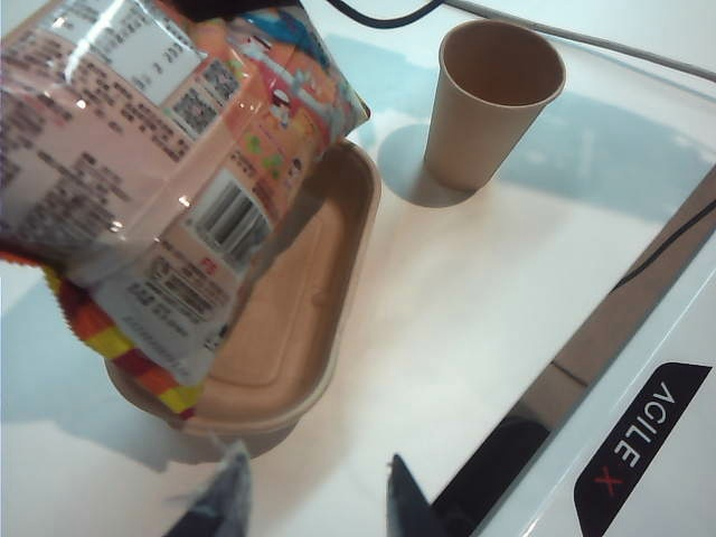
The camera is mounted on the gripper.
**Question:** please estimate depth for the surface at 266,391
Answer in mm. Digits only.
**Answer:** 285

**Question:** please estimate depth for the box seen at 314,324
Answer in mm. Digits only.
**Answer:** 304

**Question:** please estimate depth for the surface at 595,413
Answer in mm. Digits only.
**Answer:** 307

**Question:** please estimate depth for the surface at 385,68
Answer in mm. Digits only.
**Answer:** 418

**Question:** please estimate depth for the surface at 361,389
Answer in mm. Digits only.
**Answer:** 298

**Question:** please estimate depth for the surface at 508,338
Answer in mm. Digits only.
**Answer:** 323

